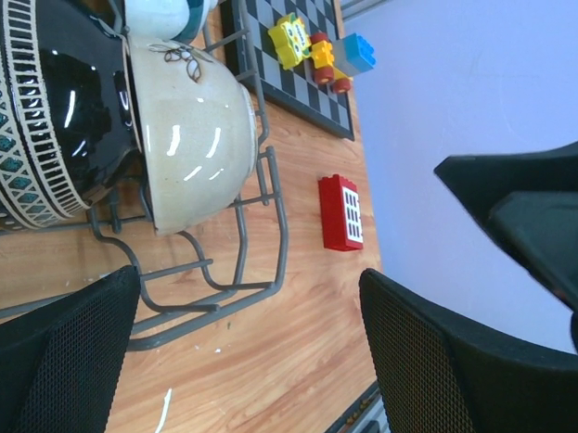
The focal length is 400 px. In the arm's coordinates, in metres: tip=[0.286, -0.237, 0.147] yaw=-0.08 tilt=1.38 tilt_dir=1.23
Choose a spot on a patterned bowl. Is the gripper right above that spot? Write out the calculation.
Patterned bowl: pixel (24, 57)
Spot straight below the gripper: (49, 308)
Gap right in the picture ≈ -0.080 m
Gap up in the picture ≈ 0.061 m
Picture right, in the arm's axes = (cos(yaw), sin(yaw)) = (cos(-0.08), sin(-0.08)) = (0.997, -0.080)
Picture up, in the arm's axes = (-sin(yaw), cos(yaw)) = (0.080, 0.997)
Move = gap right · picture right + gap up · picture up = -0.080 · (0.997, -0.080) + 0.061 · (0.080, 0.997) = (-0.075, 0.067) m
Target = tip + move = (0.286, -0.237) + (-0.075, 0.067) = (0.211, -0.170) m
Length of the move = √((-0.075)² + 0.067²) = 0.101 m
Lined up (within 0.02 m)? 0.101 ≥ 0.02, so no
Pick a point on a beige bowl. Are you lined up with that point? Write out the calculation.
Beige bowl: pixel (197, 115)
Spot straight below the gripper: (49, 308)
Gap right in the picture ≈ -0.003 m
Gap up in the picture ≈ 0.085 m
Picture right, in the arm's axes = (cos(yaw), sin(yaw)) = (cos(-0.08), sin(-0.08)) = (0.997, -0.080)
Picture up, in the arm's axes = (-sin(yaw), cos(yaw)) = (0.080, 0.997)
Move = gap right · picture right + gap up · picture up = -0.003 · (0.997, -0.080) + 0.085 · (0.080, 0.997) = (0.004, 0.085) m
Target = tip + move = (0.286, -0.237) + (0.004, 0.085) = (0.290, -0.152) m
Length of the move = √(0.004² + 0.085²) = 0.085 m
Lined up (within 0.02 m)? 0.085 ≥ 0.02, so no
